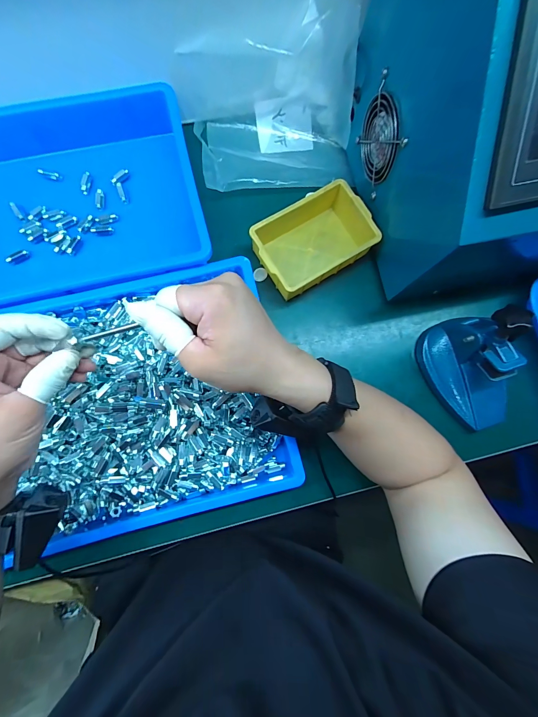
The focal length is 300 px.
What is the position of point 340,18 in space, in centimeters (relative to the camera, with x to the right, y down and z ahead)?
(8.2, -38.4, 34.9)

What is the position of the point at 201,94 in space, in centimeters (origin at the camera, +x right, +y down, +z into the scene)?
(-9.2, -36.6, 42.7)

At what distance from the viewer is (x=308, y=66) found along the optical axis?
0.400 metres

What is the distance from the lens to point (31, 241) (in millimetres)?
409

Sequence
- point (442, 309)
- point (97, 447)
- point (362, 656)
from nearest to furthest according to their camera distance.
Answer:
point (362, 656) < point (97, 447) < point (442, 309)

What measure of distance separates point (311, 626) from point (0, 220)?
23.02 inches

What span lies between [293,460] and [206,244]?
0.914ft

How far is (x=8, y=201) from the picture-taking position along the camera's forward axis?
1.358ft

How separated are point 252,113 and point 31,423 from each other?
19.19 inches

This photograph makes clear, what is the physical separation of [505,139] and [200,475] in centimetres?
41.8

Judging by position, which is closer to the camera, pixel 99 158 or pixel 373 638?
pixel 373 638

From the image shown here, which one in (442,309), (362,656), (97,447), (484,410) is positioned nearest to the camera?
(362,656)

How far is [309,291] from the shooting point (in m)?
0.429

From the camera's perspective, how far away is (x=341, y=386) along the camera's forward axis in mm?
262

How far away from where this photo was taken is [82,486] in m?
0.339

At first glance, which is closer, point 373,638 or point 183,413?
point 373,638

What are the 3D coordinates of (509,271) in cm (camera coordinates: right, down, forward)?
(33.5, -11.9, 41.5)

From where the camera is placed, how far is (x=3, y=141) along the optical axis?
416 millimetres

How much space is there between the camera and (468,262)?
15.90 inches

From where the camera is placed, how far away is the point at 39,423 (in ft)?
0.737

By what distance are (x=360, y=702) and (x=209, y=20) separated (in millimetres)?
632

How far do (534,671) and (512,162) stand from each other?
0.340 m
